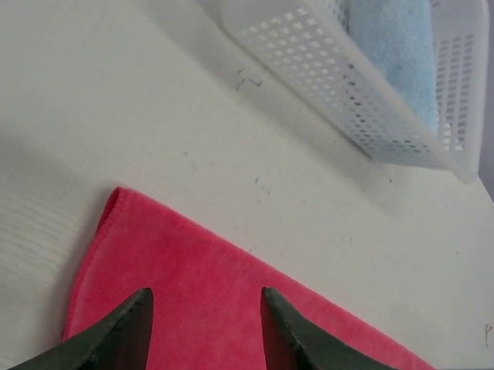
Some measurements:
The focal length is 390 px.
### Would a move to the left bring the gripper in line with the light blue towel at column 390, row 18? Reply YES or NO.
NO

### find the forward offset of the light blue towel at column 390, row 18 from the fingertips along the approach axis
Roughly 13.8 inches ahead of the tips.

